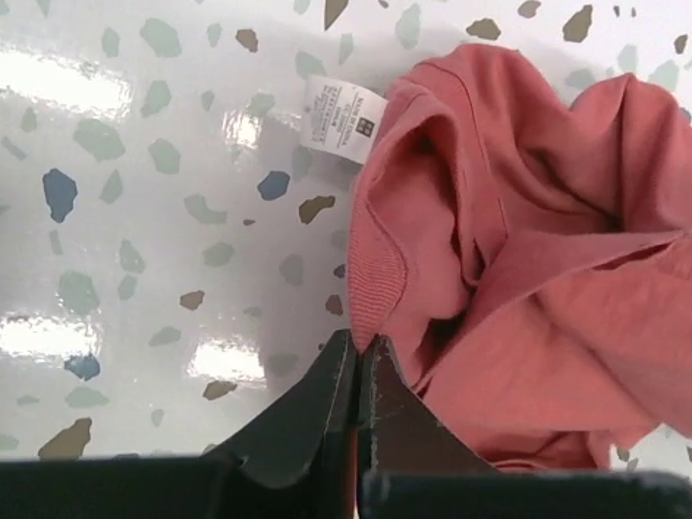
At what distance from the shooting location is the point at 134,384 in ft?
0.864

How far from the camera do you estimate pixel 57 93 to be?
240mm

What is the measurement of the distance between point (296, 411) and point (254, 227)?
18.1 centimetres

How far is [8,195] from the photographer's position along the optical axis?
24.1 cm

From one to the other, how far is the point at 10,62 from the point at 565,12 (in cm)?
26.3

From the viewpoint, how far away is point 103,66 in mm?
243

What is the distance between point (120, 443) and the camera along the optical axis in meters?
0.266

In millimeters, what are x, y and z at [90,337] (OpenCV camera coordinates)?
(-110, 34, 256)

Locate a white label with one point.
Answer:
[340, 118]

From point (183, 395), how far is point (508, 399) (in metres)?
0.147

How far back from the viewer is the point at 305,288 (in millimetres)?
278

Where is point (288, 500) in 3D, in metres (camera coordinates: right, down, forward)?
(-0.004, 0.018, 0.044)

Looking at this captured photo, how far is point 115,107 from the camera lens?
0.246m

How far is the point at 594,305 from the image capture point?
0.229 metres

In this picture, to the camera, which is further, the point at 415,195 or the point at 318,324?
the point at 318,324

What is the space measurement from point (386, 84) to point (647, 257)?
0.468 feet

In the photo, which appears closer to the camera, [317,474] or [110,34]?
[317,474]

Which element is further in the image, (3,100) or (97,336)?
(97,336)
